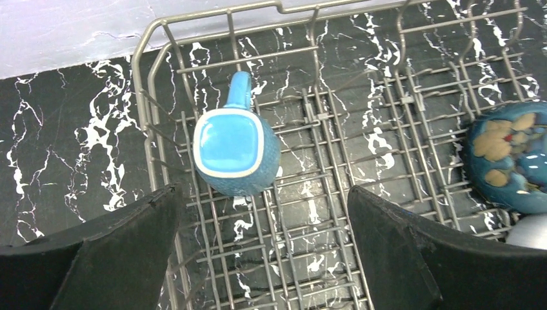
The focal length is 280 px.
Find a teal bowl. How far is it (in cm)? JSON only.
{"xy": [509, 155], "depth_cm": 26.7}
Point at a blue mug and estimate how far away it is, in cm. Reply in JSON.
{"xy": [235, 152], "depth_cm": 19.7}
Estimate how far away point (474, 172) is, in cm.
29.8
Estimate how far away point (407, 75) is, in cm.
33.7
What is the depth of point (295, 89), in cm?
33.4
